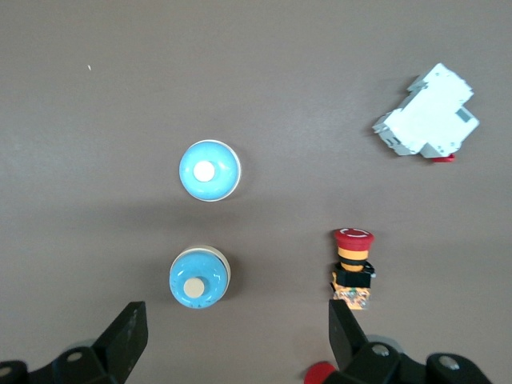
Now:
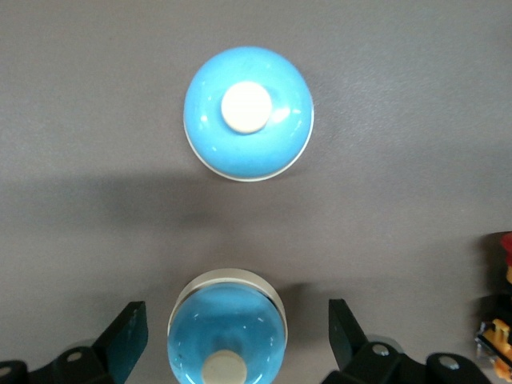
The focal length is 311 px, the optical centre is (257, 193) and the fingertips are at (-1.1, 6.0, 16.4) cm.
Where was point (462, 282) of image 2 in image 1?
[320, 255]
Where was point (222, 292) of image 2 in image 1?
[196, 254]
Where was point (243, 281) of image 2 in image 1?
[207, 250]
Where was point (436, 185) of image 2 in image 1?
[305, 204]
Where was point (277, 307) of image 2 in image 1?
[223, 263]
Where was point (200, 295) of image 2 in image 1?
[185, 256]
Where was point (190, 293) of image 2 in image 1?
[181, 255]
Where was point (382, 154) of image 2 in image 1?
[278, 188]
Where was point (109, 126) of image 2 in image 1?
[142, 174]
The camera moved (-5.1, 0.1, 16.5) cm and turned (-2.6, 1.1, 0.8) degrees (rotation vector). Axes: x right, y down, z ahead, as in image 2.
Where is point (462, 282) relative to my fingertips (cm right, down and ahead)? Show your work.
In image 1: (320, 255)
Lens distortion: small
Without the rotation = (320, 255) rotated by (2.6, -1.1, -0.8) degrees = (314, 239)
Shift in x = 314 − 462 = -148 px
Pixels from centre = 314 − 257 = 57 px
Depth = (focal length × move right − pixels from centre × move ahead) ÷ shift = (311 × (-5.1) − 57 × 16.5) ÷ (-148) = (-1586.1 − 940.5) ÷ (-148) = -2526.6 ÷ (-148) = 17.1 cm
Right of the camera ≈ 11.4 cm
Down from the camera ≈ 5.0 cm
From the fingertips = (right, down, depth) − fingertips = (11.4, 5.0, 17.1) − (-1.1, 6.0, 16.4) = (12.5, -1.0, 0.7) cm
Between the fingers? no
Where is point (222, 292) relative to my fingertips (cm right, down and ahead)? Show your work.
In image 1: (196, 254)
Lens distortion: small
Without the rotation = (196, 254) rotated by (2.6, -1.1, -0.8) degrees = (191, 241)
Shift in y = 241 − 292 = -51 px
Pixels from centre = 241 − 193 = 48 px
Depth = (focal length × move down − pixels from centre × move ahead) ÷ shift = (311 × 0.1 − 48 × 16.5) ÷ (-51) = (31.1 − 792) ÷ (-51) = -760.9 ÷ (-51) = 14.9 cm
Right of the camera = (x − centre x) × depth ÷ focal length = (222 − 257) × 14.9 ÷ 311 = -1.7 cm
Down from the camera = (y − centre y) × depth ÷ focal length = (292 − 193) × 14.9 ÷ 311 = 4.7 cm
From the fingertips = (right, down, depth) − fingertips = (-1.7, 4.7, 14.9) − (-1.1, 6.0, 16.4) = (-0.6, -1.3, -1.5) cm
Between the fingers? maybe
